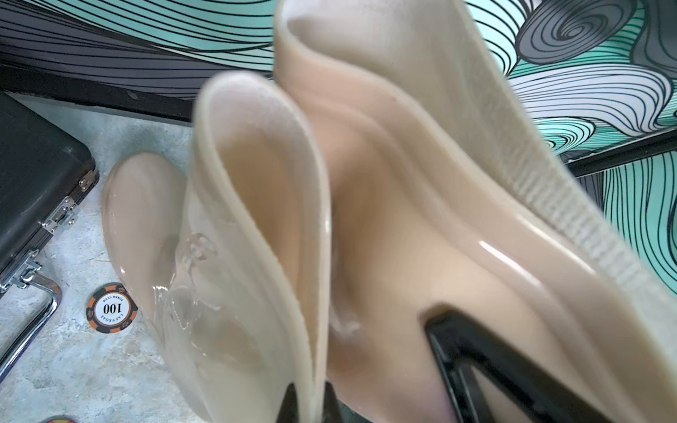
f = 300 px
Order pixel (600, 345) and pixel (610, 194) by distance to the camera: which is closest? Pixel (600, 345).
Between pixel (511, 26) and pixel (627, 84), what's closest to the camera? Pixel (511, 26).
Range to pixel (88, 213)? About 26.2 cm.
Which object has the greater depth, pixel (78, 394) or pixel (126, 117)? Pixel (126, 117).
